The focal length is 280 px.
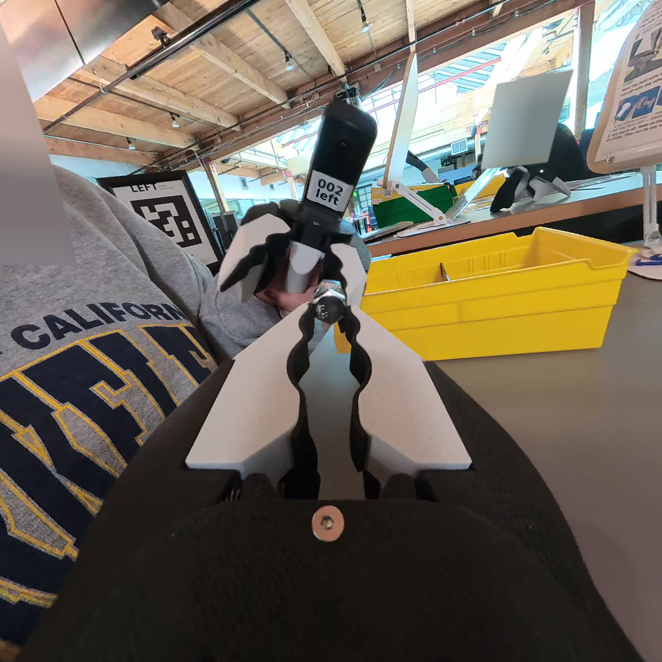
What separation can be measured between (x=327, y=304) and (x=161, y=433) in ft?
0.305

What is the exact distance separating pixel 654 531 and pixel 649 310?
309 millimetres

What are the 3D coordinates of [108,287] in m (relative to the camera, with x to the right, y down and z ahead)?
(-0.197, -0.039, 0.245)

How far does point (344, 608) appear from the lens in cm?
4.1

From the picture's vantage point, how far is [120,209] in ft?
1.043

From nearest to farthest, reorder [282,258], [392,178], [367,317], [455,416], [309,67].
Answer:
[455,416] < [367,317] < [282,258] < [392,178] < [309,67]

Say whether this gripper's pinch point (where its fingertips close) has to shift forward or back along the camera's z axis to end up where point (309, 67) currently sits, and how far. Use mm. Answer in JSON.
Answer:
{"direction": "forward", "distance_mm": 4555}

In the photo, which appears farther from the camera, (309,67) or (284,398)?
(309,67)

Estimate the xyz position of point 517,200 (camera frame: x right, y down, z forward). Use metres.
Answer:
(0.507, -0.354, 0.754)

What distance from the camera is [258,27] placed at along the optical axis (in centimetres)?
363.6

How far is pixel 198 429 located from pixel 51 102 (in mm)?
5778

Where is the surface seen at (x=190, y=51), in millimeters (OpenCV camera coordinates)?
(-1830, -3643, 3617)

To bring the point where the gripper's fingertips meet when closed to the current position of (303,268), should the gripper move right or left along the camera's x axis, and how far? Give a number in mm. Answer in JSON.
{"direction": "left", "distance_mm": 25}

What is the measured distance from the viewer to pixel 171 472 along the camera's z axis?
0.062 m

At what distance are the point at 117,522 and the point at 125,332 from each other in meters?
0.225

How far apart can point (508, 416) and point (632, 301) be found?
28.8 cm

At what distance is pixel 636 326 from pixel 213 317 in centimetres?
48.8

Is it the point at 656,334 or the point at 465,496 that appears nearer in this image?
the point at 465,496

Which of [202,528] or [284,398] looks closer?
[202,528]

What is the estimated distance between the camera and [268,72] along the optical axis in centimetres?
459.0

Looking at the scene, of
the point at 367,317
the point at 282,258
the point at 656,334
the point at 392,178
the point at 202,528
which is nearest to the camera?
the point at 202,528

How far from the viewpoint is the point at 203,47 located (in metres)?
3.412

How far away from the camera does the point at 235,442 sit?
0.068 meters

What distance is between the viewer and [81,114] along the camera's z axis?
3.950m

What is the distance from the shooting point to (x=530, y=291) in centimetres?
27.6

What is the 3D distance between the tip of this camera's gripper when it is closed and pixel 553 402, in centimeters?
22.6

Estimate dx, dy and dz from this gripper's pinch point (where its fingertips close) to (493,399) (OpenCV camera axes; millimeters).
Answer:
(154, 78, 109)
